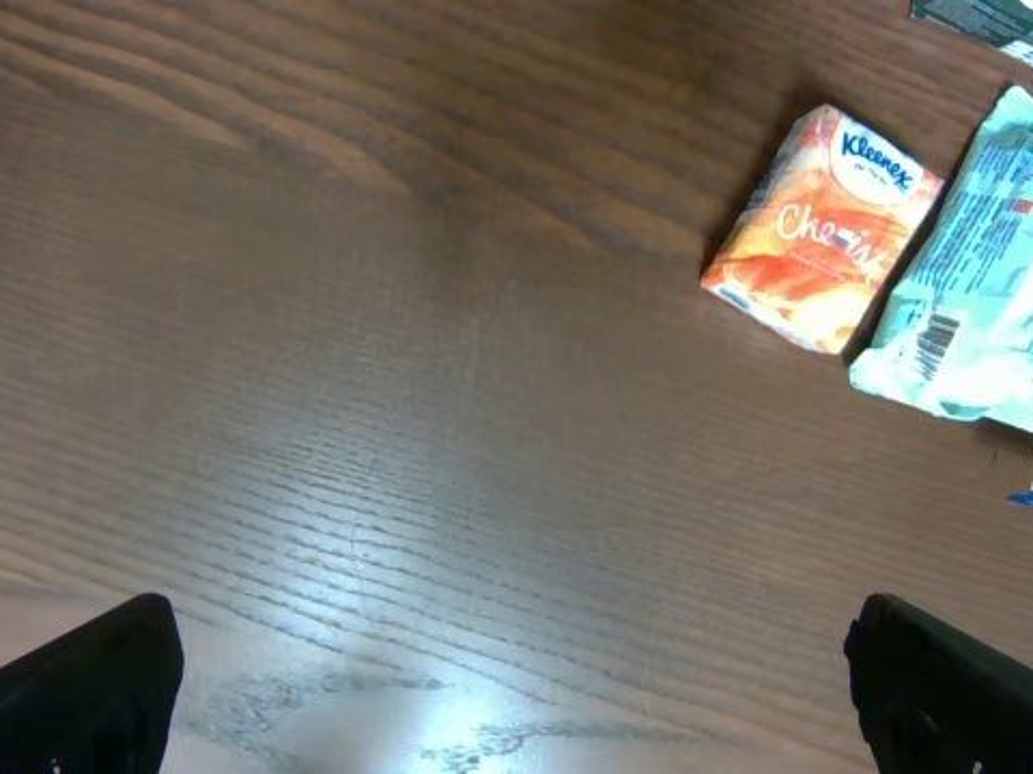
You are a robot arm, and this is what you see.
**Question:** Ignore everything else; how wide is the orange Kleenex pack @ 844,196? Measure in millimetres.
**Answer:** The orange Kleenex pack @ 844,196: about 54mm.

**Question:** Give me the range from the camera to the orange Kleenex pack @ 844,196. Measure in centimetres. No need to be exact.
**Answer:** 24cm, roughly.

